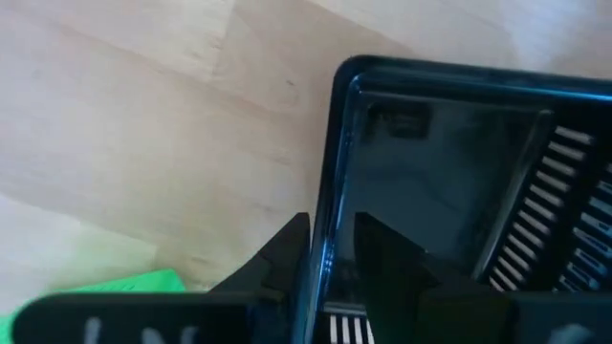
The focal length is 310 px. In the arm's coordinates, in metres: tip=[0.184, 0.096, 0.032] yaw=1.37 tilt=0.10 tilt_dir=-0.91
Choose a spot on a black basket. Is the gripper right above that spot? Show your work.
Black basket: pixel (459, 182)
Where the gripper would land: (330, 175)
Error right in the image ≈ 0.062 m
Error up in the image ≈ -0.003 m
Image right, in the arm's axes = (cos(yaw), sin(yaw)) = (cos(1.37), sin(1.37)) = (0.199, 0.980)
Image up, in the arm's axes = (-sin(yaw), cos(yaw)) = (-0.980, 0.199)
Move = error right · image right + error up · image up = 0.062 · (0.199, 0.980) + (-0.003) · (-0.980, 0.199) = (0.015, 0.060) m
Goal = tip + move = (0.184, 0.096) + (0.015, 0.060) = (0.199, 0.156) m
Length of the move = √(0.015² + 0.060²) = 0.062 m
Lined up (within 0.02 m)? 0.062 ≥ 0.02, so no
